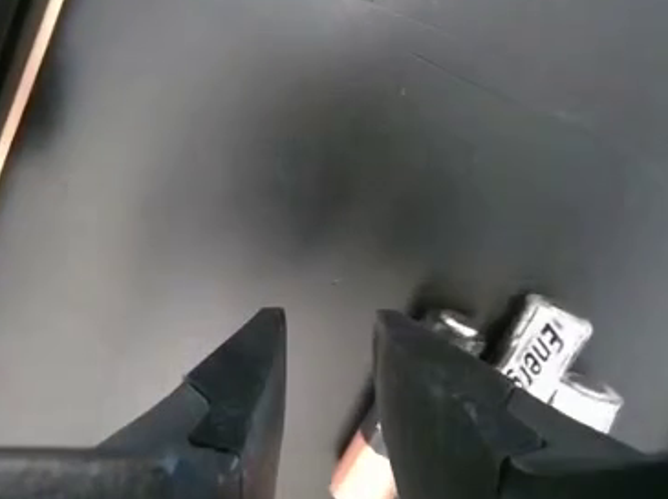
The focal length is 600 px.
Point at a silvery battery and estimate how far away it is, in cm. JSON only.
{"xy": [551, 331], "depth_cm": 10.8}
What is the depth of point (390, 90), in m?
0.114
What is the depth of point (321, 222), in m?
0.120
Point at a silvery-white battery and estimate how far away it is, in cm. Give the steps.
Location: (588, 401)
Endpoints: (558, 387), (616, 414)
Size in pixels = √((616 − 558)² + (414 − 387)²) = 64 px
Actual size ≈ 1.2 cm
Depth = focal length × actual size / size in pixels = 600 × 1.2 / 64 = 11.2 cm
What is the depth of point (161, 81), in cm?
11.8
